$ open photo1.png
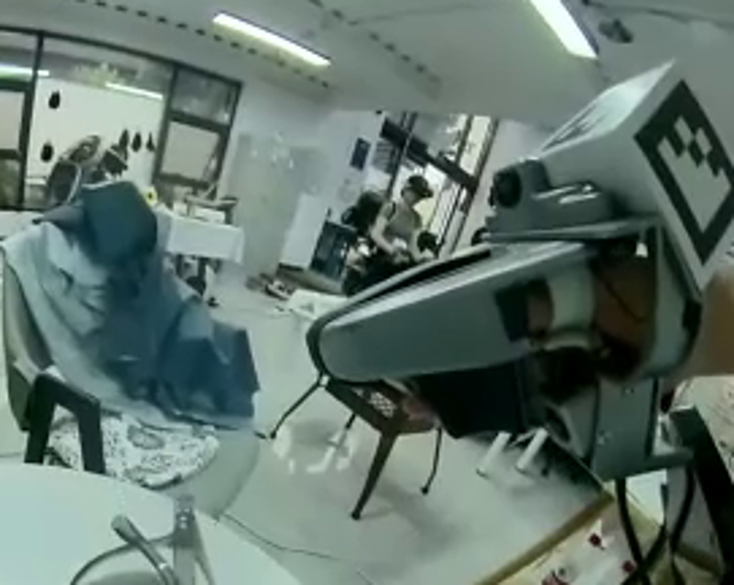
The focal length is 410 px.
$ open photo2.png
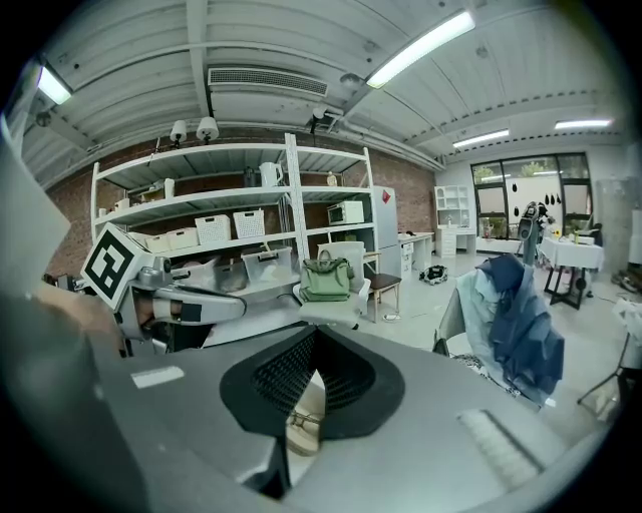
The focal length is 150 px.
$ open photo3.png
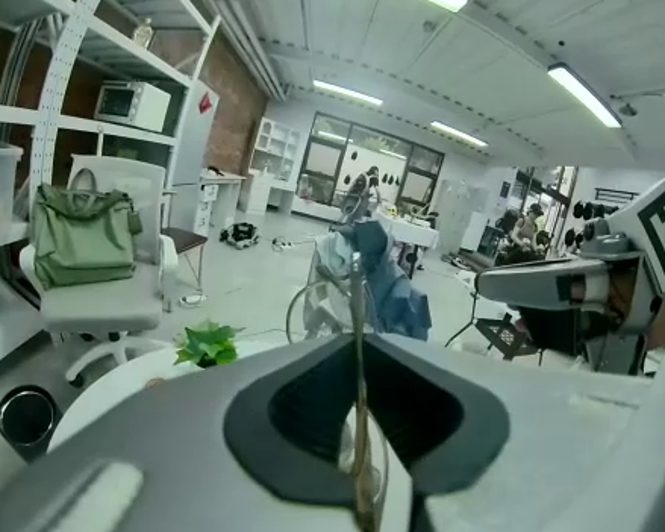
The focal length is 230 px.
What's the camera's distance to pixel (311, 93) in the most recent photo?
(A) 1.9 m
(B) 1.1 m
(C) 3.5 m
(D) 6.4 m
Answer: (C)
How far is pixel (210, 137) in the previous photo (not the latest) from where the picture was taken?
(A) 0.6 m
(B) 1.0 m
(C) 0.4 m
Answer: (B)
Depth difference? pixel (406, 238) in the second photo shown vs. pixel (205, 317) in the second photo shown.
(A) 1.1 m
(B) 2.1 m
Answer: (B)
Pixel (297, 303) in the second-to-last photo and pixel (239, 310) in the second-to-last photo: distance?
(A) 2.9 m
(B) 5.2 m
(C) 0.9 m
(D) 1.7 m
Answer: (D)
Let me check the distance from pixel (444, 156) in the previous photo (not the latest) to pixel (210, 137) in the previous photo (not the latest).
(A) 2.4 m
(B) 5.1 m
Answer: (B)
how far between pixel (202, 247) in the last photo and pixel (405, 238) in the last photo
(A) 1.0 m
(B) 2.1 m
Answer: (B)
